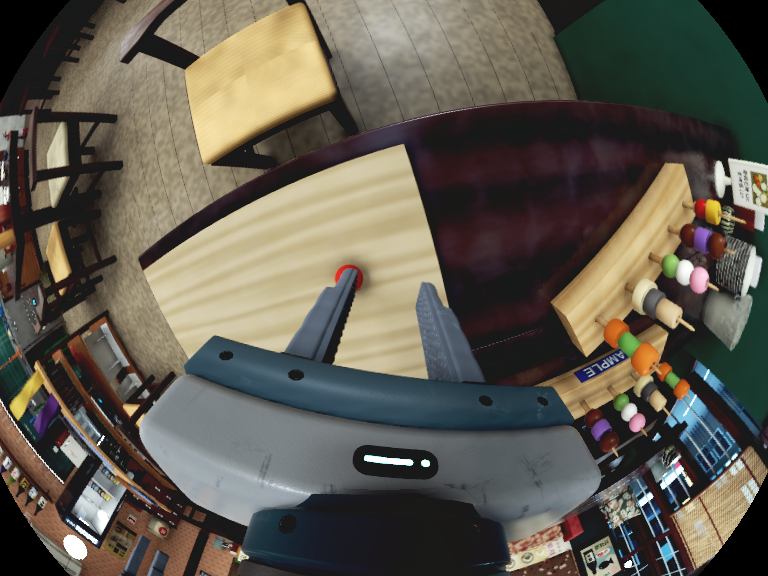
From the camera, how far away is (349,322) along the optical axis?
297 millimetres

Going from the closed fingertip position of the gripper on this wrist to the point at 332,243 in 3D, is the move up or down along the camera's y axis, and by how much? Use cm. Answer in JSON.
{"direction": "up", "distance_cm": 4.8}

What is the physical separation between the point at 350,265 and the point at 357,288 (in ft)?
0.080

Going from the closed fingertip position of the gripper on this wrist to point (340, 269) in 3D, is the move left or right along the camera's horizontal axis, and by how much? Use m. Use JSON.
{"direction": "left", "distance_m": 0.047}

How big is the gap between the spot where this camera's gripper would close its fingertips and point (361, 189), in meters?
0.107

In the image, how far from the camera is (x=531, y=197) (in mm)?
244

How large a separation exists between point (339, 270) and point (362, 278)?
0.97 inches

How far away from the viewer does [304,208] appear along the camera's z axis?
249mm

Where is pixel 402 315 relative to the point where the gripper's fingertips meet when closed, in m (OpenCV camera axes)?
(0.018, 0.031, 0.084)

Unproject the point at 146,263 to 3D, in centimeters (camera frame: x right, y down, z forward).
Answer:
(-37.6, -3.9, 28.2)

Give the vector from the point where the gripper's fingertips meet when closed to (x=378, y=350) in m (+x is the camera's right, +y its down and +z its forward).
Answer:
(-0.010, 0.076, 0.103)

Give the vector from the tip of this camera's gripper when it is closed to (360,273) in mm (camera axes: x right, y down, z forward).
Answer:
(-27, -16, 49)

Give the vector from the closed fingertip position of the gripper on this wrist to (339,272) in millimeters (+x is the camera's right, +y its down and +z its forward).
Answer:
(-47, -16, 45)

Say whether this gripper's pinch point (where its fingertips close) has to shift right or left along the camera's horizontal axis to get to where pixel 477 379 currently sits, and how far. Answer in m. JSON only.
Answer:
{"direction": "right", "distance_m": 0.036}

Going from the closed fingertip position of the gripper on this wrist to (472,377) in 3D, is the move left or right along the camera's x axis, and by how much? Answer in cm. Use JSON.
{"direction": "right", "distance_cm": 3.4}

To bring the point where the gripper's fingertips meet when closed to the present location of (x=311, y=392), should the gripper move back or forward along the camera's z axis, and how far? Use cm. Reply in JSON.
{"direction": "back", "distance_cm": 14.4}

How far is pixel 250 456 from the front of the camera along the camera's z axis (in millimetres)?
41

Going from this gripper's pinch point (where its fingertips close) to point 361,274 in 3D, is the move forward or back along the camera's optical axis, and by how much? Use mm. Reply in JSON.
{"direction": "forward", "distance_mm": 50}

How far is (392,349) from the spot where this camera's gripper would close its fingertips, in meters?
0.127
